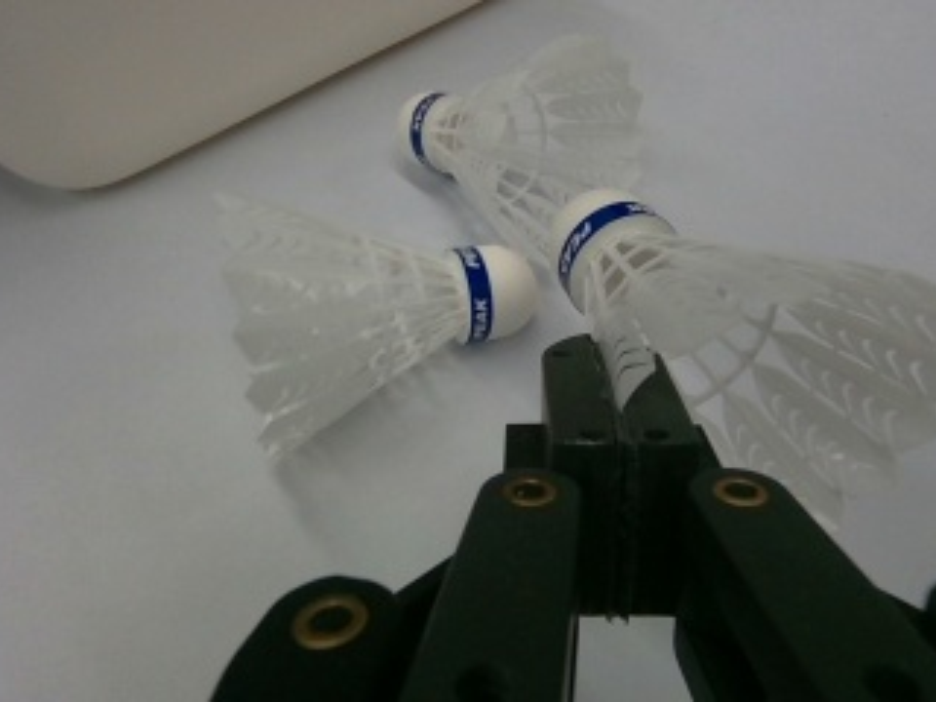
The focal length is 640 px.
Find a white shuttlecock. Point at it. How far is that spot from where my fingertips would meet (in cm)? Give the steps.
Where the fingertips would meet: at (590, 387), depth ≈ 11.2 cm
White shuttlecock: at (352, 302), depth ≈ 15.3 cm
Forward = object depth − fingertip depth = 15.3 − 11.2 = 4.1 cm
Right of the fingertips ≈ -5.4 cm
Down from the fingertips ≈ -1.8 cm
Straight-line distance = √(forward² + right² + down²) = √(4.1² + (-5.4)² + (-1.8)²) = 7.0 cm
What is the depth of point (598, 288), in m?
0.111
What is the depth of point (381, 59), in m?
0.271
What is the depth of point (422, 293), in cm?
15.9
